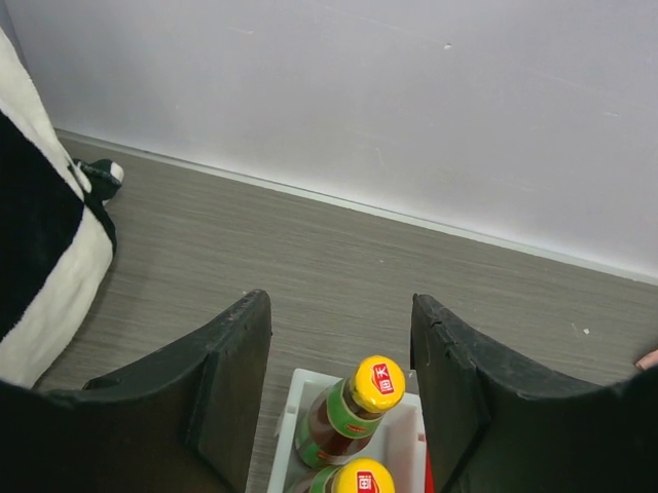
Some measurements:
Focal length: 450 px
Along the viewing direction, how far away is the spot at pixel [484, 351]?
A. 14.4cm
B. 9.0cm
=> B.
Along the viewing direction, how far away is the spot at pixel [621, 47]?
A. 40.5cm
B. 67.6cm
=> A.
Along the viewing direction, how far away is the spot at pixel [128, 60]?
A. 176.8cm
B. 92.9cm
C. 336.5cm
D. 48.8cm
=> D.
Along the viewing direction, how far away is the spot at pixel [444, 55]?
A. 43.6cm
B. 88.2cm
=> A.
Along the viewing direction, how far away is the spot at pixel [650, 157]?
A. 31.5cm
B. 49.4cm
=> B.
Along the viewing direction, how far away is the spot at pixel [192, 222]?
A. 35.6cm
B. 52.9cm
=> B.
